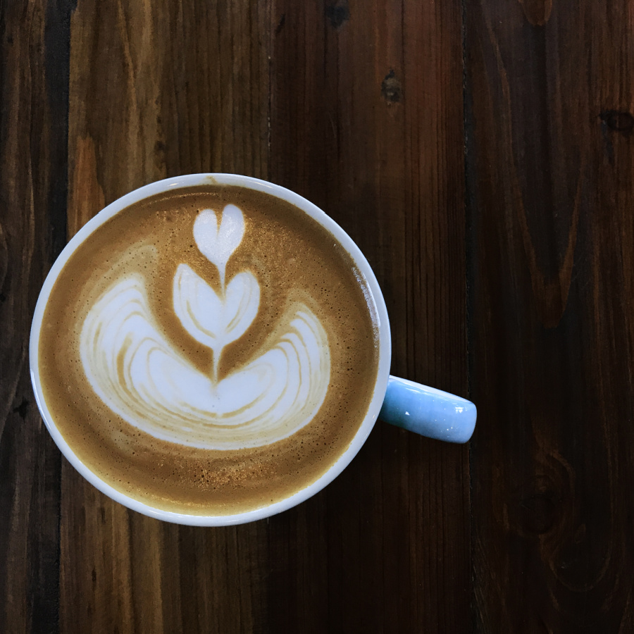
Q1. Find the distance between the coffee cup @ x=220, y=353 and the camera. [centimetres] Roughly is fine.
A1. 22 cm

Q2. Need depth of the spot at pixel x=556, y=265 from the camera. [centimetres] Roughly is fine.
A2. 25 cm

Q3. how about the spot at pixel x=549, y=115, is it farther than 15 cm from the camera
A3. Yes

